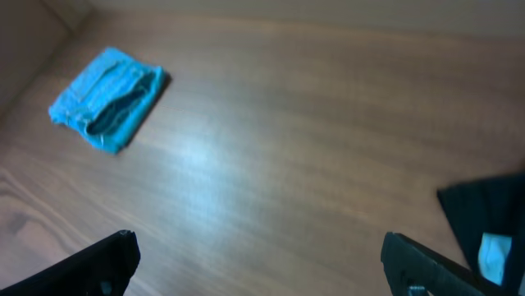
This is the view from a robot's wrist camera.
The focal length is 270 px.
the black garment at <484, 202> sideways correction:
Right by 12 inches
remaining end effector advance to the black garment at <484, 202>:
9 inches
